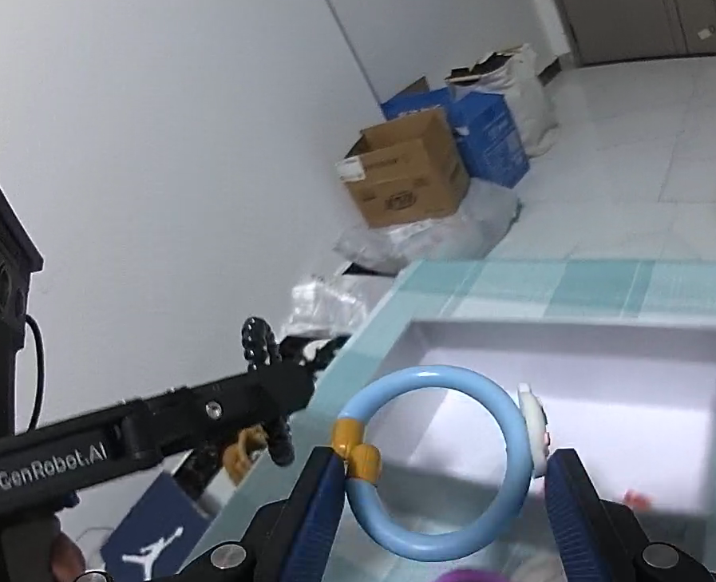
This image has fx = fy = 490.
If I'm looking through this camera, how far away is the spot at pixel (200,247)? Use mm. Approximately 1079 mm
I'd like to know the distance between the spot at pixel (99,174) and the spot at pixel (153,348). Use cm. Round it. Approximately 39 cm
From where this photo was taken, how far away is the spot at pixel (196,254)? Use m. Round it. Approximately 1.07 m
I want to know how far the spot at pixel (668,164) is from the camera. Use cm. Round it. Approximately 115 cm
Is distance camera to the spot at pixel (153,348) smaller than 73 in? Yes
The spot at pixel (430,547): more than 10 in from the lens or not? No
